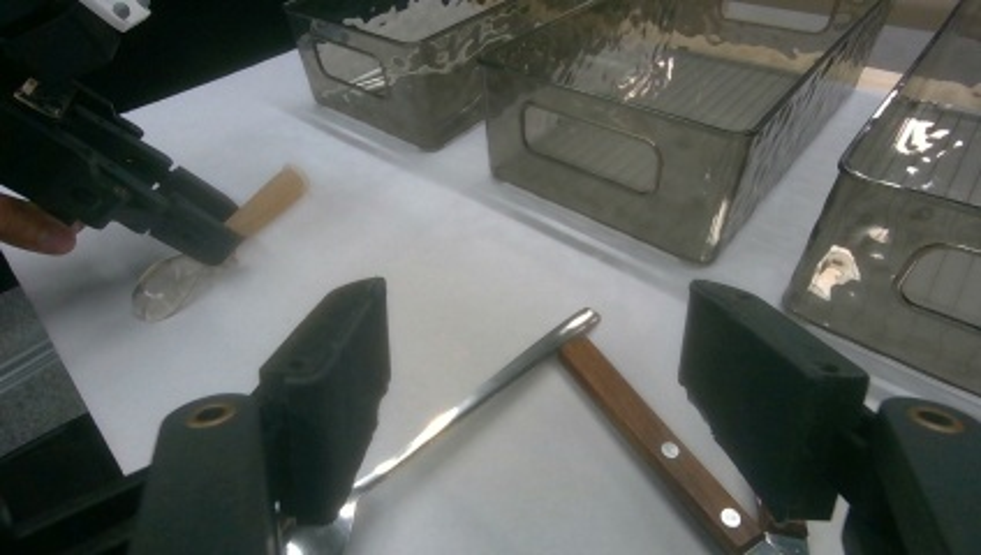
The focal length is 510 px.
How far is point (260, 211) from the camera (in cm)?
28.2
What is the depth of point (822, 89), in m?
0.28
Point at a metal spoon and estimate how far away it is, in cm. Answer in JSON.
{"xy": [167, 283], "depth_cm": 27.8}
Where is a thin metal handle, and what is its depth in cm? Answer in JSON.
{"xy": [584, 320], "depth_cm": 23.4}
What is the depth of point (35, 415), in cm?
98.4
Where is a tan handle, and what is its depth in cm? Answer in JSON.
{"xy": [734, 526], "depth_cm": 15.9}
